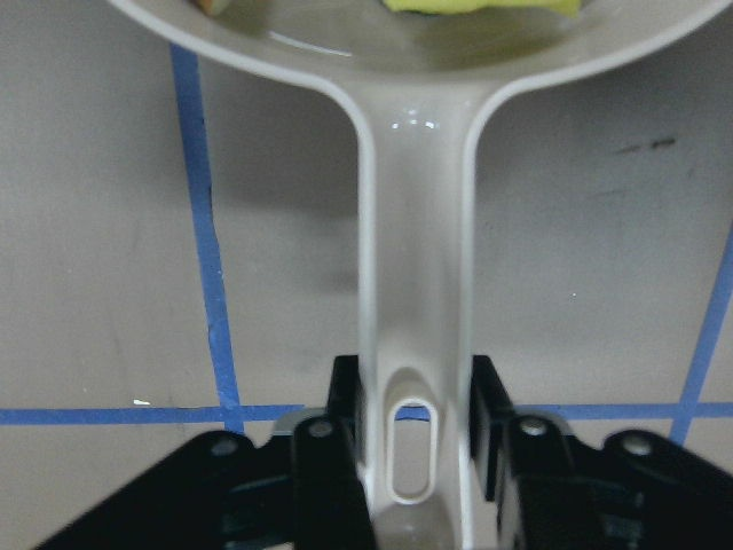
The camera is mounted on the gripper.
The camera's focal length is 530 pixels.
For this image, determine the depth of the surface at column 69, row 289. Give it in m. The depth is 0.238 meters.
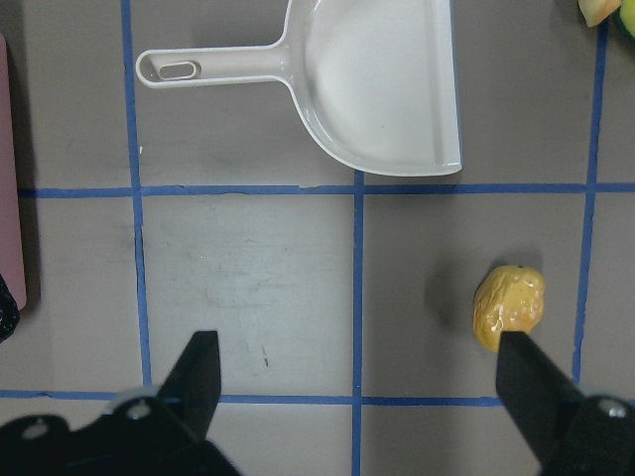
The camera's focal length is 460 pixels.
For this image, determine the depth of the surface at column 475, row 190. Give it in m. The depth is 0.485 meters.
